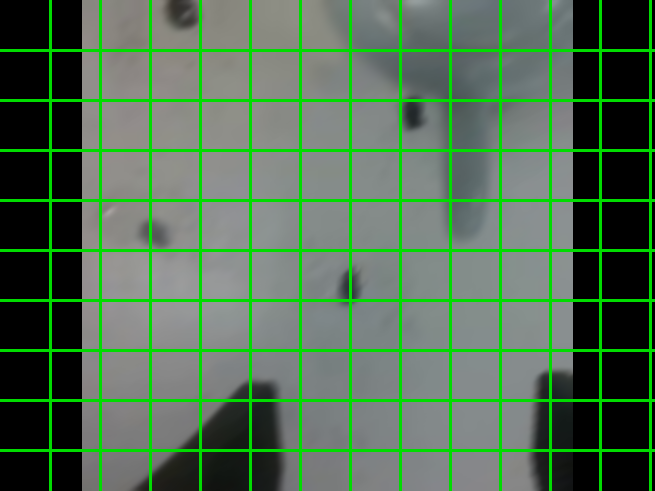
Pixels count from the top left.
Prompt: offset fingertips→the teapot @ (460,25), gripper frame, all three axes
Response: right: 2.6 cm / up: 6.2 cm / forward: 11.0 cm

